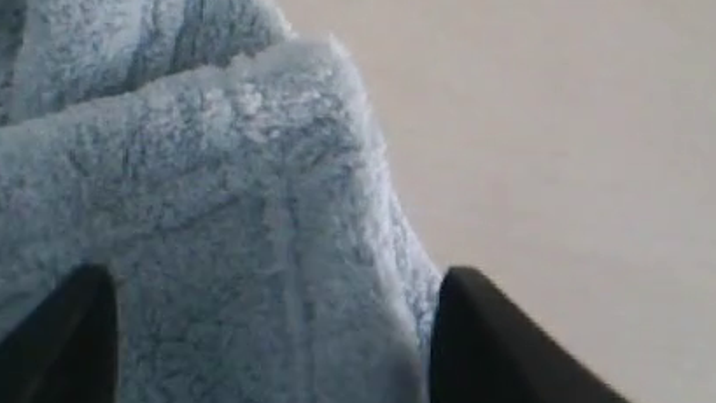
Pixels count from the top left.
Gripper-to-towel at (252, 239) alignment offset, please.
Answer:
left 0.4 centimetres, up 0.4 centimetres
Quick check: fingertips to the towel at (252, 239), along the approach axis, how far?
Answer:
1.7 centimetres
